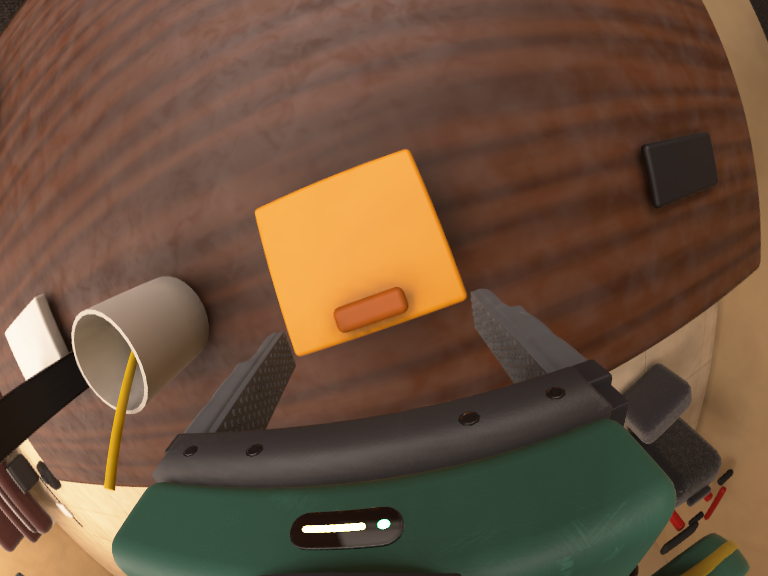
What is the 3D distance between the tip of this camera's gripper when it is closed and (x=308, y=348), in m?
0.067

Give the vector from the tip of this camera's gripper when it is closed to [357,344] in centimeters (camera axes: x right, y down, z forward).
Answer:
(-2.5, 3.4, 14.9)

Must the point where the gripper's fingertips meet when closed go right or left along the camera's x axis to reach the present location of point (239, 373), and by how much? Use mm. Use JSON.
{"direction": "left", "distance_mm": 64}

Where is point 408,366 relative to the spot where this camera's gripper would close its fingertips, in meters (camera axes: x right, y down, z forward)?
(0.029, 0.060, 0.157)

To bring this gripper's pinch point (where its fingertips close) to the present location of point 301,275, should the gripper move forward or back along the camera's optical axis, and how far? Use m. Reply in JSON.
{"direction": "forward", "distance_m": 0.042}

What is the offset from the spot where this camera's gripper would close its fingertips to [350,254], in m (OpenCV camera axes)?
(-0.021, -0.048, 0.039)

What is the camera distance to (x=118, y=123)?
26.0 cm

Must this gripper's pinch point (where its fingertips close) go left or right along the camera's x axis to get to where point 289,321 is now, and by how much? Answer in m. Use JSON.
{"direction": "left", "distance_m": 0.066}

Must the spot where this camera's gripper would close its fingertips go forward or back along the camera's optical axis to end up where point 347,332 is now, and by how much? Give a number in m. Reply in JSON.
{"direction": "forward", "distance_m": 0.036}

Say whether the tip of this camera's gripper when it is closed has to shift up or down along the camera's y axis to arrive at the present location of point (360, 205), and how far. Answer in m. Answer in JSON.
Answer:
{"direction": "up", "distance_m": 0.084}

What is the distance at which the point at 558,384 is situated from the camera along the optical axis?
65 mm

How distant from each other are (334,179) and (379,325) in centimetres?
11.2

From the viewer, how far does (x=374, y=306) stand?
0.206 meters

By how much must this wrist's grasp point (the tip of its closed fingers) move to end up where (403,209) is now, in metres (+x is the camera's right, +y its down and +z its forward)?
(0.016, -0.080, 0.037)

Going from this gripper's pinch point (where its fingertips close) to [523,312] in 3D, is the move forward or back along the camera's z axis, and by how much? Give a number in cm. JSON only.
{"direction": "back", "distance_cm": 5.1}

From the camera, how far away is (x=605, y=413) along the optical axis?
2.06 inches

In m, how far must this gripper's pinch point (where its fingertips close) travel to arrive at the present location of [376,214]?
0.086

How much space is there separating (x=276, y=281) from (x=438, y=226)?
12.3 cm

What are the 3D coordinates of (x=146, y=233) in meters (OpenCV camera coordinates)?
(-0.274, -0.063, 0.297)

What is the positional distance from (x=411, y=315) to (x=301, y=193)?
12.1cm
